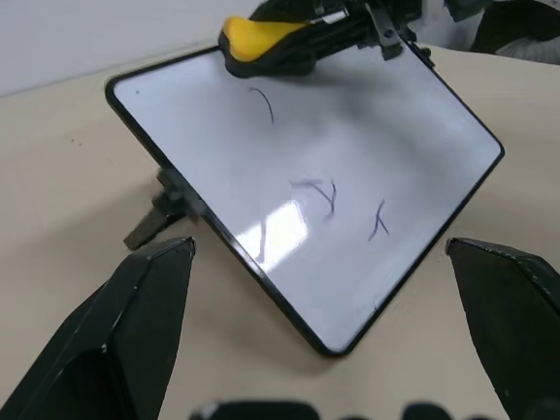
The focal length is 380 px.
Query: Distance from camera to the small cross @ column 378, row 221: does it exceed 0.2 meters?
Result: yes
